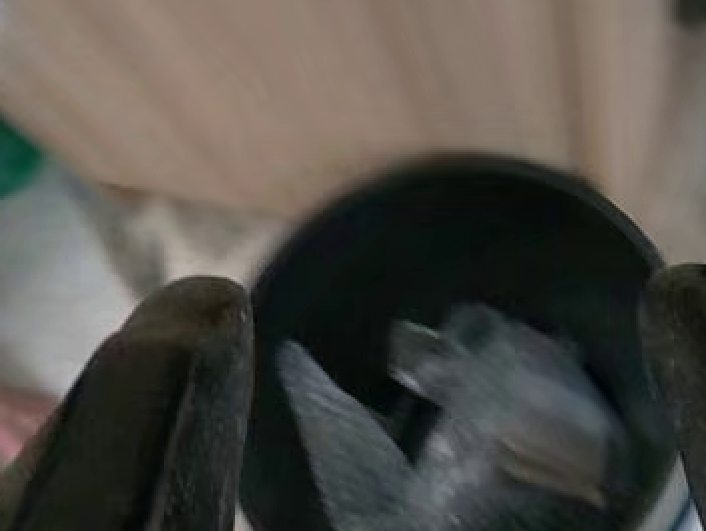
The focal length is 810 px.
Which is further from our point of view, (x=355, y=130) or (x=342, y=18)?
(x=355, y=130)

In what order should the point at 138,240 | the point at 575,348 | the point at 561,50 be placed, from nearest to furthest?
the point at 561,50 → the point at 575,348 → the point at 138,240

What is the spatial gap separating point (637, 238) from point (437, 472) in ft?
0.68

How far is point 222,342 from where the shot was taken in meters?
0.08

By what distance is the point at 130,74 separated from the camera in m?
0.61

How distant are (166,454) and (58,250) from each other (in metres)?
0.99

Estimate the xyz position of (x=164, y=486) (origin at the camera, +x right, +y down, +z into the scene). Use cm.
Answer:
(-1.5, 1.7, 6.2)

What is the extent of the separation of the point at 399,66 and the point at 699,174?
0.46 meters

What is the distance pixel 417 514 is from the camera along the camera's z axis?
51.3 centimetres

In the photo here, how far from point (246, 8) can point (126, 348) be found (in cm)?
43.1

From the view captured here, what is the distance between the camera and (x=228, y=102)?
60.8 centimetres

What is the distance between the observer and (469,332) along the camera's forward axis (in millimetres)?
656

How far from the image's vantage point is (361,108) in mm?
545

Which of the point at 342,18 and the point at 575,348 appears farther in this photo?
the point at 575,348

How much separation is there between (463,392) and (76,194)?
62.0cm

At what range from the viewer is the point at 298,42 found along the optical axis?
1.611 ft

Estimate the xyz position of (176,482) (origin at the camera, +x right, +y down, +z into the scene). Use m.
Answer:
(-0.014, 0.017, 0.065)

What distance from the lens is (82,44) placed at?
0.59 meters

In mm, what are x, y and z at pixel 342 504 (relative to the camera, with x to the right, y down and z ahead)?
(-8, 154, 513)

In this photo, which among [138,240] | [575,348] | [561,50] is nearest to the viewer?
[561,50]

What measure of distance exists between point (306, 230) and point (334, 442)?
140mm

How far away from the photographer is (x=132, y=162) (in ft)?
2.70

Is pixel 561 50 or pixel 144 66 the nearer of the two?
pixel 561 50
